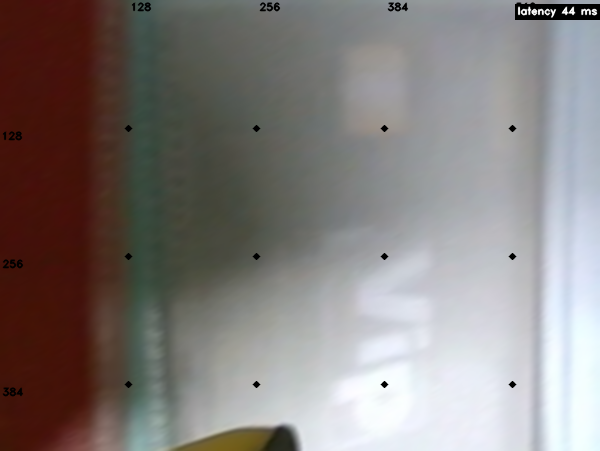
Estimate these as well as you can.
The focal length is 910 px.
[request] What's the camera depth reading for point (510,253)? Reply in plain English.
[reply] 13.4 centimeters.
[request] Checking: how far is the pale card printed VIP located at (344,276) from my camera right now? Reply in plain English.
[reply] That's 12.1 centimeters.
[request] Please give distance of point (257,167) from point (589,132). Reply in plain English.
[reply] Around 5.7 centimeters.
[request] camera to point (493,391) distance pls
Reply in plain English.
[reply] Estimated at 13.9 centimeters.
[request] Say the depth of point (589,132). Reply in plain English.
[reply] Close to 13.8 centimeters.
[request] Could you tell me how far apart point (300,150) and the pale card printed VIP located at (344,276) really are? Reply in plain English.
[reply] It's about 1.8 centimeters.
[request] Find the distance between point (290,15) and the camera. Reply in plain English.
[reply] Point (290,15) sits about 11.1 centimeters away.
